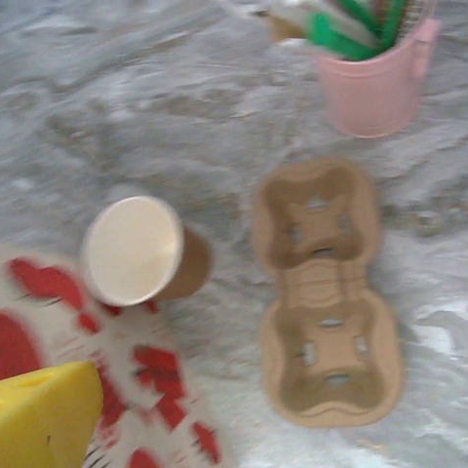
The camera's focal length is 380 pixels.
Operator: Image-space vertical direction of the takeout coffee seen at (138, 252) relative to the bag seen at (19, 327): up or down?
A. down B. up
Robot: B.
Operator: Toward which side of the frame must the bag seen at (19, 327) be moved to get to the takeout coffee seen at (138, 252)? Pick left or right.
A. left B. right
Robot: B.
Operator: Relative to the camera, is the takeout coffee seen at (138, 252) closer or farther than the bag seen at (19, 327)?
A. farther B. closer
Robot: A.
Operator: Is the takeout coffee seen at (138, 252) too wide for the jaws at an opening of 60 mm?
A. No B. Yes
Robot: B.
